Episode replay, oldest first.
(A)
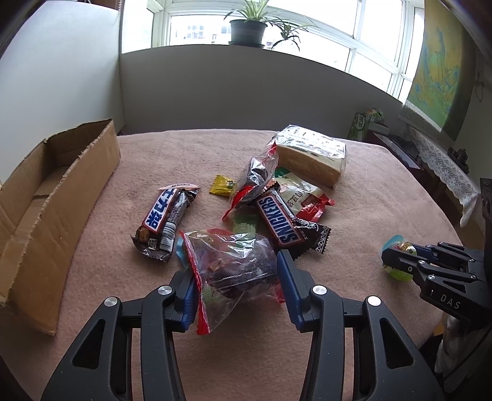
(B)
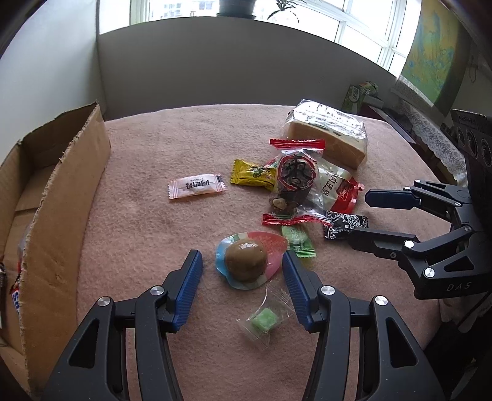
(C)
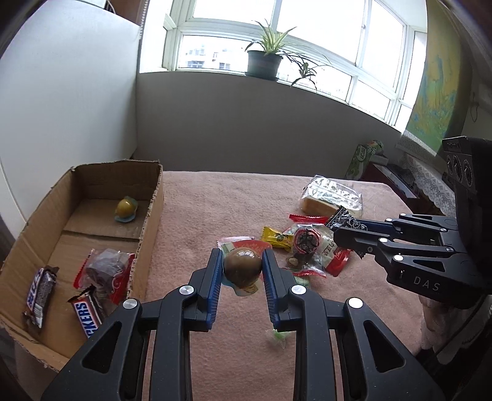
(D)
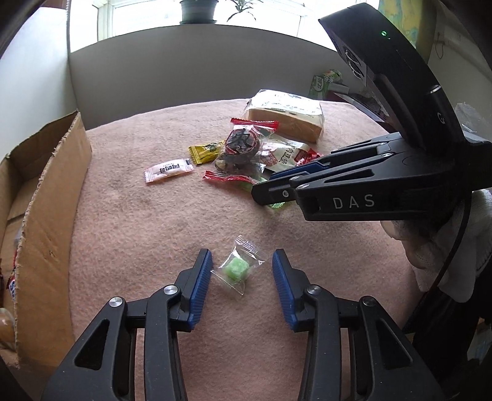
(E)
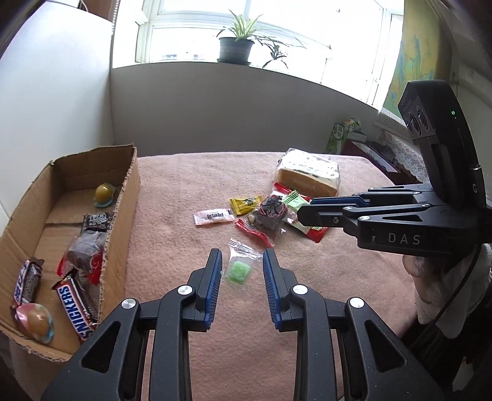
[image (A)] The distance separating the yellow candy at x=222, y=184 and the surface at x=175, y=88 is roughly 62.3 cm.
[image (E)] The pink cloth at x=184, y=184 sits 27.3 cm from the camera.
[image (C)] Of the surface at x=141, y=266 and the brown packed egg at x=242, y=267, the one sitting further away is the surface at x=141, y=266.
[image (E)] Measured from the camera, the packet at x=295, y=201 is 18.6 cm away.
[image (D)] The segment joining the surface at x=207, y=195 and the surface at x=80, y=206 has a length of 13.0 cm.
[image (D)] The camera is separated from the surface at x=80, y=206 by 13.5 cm.
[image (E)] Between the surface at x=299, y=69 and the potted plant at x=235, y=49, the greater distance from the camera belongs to the surface at x=299, y=69.
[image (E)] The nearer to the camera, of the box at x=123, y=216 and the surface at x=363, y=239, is the surface at x=363, y=239.
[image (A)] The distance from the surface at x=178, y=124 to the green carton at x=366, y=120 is 88.8 cm.
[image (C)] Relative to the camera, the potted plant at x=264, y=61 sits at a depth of 58.3 cm.
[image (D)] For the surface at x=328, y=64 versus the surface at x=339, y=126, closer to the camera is the surface at x=339, y=126.
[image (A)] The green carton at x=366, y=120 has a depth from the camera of 73.0 cm.
